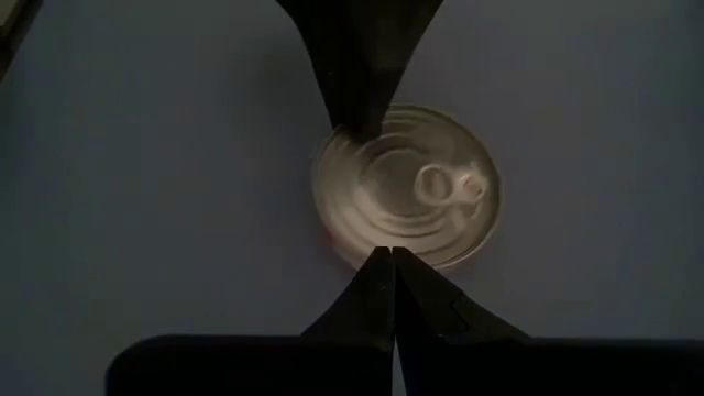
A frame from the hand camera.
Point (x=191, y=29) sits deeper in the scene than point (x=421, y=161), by 3.2 inches.
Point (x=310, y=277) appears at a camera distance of 6.8 inches.
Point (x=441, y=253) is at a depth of 6.0 inches.
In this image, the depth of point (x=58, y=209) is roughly 7.2 inches.
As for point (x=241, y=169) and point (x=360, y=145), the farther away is point (x=241, y=169).
